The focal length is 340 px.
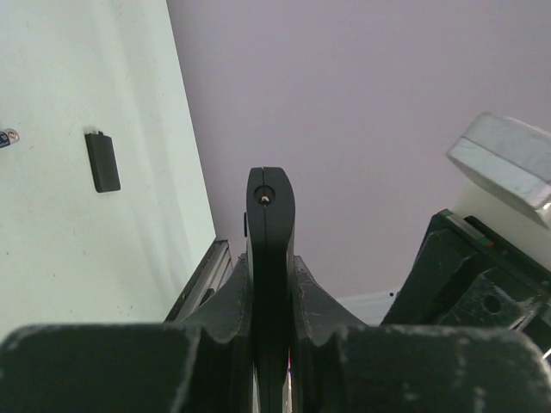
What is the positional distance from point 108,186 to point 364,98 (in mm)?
573

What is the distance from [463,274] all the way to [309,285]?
3.80 inches

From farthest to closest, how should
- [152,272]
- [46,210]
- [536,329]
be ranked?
[152,272] > [46,210] > [536,329]

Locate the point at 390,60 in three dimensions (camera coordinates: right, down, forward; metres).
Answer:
(0.236, -0.313, 0.704)

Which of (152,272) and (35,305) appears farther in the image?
(152,272)

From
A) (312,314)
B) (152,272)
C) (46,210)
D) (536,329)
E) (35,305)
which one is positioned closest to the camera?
(312,314)

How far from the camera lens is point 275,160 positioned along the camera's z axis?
2.504 feet

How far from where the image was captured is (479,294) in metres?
0.148

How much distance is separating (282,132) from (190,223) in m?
0.301

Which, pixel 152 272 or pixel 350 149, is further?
pixel 350 149

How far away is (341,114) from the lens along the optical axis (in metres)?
0.735

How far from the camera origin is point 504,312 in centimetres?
14.0

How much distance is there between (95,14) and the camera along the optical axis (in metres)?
0.364

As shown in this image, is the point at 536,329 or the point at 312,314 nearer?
the point at 312,314

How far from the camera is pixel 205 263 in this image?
2.223 ft

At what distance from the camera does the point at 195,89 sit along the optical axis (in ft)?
2.364

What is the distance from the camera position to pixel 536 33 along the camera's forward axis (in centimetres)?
68.9

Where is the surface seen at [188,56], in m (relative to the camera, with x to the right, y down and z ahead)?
(-0.190, -0.322, 0.703)

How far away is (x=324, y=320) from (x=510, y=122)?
0.108 meters

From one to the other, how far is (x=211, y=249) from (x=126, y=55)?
1.386 ft

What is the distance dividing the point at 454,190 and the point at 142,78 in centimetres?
69.1

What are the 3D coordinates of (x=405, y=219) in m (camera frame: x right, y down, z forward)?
(0.304, 0.025, 0.800)

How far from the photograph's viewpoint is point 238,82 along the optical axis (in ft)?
2.352
